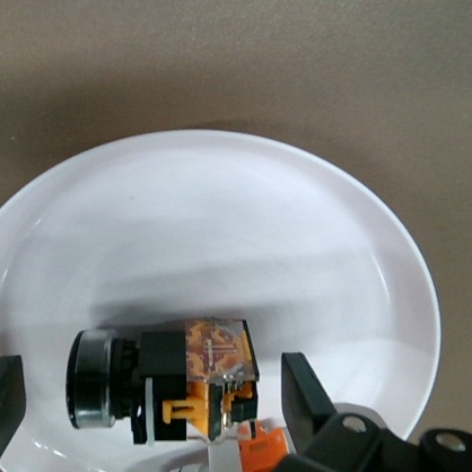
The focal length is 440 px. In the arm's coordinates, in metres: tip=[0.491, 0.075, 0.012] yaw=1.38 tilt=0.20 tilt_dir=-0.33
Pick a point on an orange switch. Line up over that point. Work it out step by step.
Orange switch: at (175, 385)
Where the gripper would land: (151, 361)
Offset right in the image ≈ 0.009 m
Offset up in the image ≈ 0.004 m
Image right, in the arm's axes = (cos(yaw), sin(yaw)) = (cos(1.38), sin(1.38)) = (0.190, 0.982)
Image up, in the arm's axes = (-sin(yaw), cos(yaw)) = (-0.982, 0.190)
Move = offset right · image right + offset up · image up = 0.009 · (0.190, 0.982) + 0.004 · (-0.982, 0.190) = (-0.002, 0.010) m
New position = tip + move = (0.491, 0.075) + (-0.002, 0.010) = (0.489, 0.085) m
Distance to move = √((-0.002)² + 0.010²) = 0.010 m
Lined up to begin with (within 0.02 m)? 0.010 < 0.02, so yes
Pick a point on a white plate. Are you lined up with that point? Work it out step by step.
White plate: at (201, 212)
Where the gripper would land: (151, 361)
Offset right in the image ≈ 0.018 m
Offset up in the image ≈ 0.054 m
Image right, in the arm's axes = (cos(yaw), sin(yaw)) = (cos(1.38), sin(1.38)) = (0.190, 0.982)
Image up, in the arm's axes = (-sin(yaw), cos(yaw)) = (-0.982, 0.190)
Move = offset right · image right + offset up · image up = 0.018 · (0.190, 0.982) + 0.054 · (-0.982, 0.190) = (-0.050, 0.028) m
New position = tip + move = (0.491, 0.075) + (-0.050, 0.028) = (0.441, 0.103) m
Distance to move = √((-0.050)² + 0.028²) = 0.057 m
Lined up (within 0.02 m)? 0.057 ≥ 0.02, so no
